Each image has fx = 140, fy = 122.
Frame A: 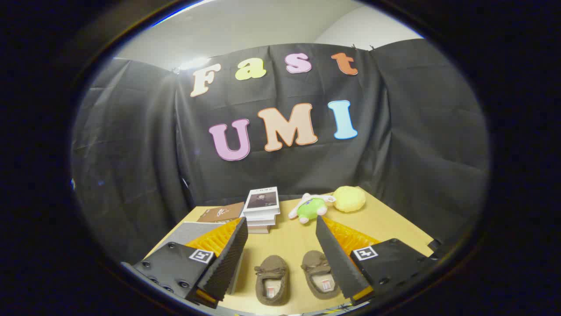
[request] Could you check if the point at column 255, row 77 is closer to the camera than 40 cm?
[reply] No
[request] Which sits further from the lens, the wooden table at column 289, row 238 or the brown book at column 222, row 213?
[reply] The brown book
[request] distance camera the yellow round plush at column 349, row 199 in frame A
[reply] 54.4 cm
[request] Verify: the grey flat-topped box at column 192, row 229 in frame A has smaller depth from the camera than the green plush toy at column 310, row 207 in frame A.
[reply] Yes
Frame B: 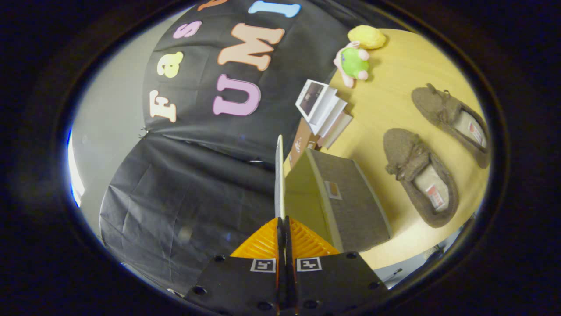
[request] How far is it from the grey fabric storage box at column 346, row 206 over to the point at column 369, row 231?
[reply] 6.4 cm
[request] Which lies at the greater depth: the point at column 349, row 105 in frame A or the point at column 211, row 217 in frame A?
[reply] The point at column 349, row 105 in frame A
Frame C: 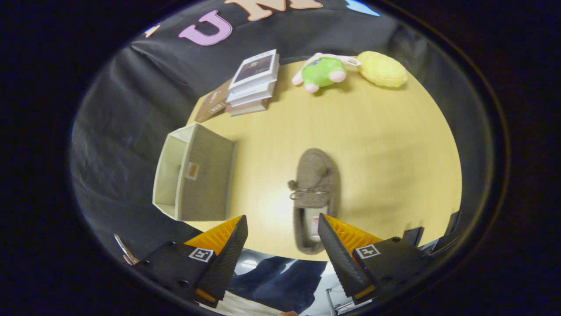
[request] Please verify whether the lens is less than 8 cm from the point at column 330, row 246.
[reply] No
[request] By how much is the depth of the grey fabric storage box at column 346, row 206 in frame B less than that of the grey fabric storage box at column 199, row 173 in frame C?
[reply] 9.8 cm
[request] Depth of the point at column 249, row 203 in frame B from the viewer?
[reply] 79.0 cm
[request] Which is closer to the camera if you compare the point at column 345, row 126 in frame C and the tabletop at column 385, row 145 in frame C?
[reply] The tabletop at column 385, row 145 in frame C
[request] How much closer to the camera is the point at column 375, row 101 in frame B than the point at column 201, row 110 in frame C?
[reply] 22.4 cm
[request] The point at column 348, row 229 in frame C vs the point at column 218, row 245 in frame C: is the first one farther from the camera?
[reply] Yes
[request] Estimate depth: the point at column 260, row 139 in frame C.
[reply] 40.9 cm
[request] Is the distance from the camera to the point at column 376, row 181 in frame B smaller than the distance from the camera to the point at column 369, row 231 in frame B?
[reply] No
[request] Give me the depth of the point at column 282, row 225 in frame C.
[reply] 30.2 cm
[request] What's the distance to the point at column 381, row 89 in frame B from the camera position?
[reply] 29.8 cm
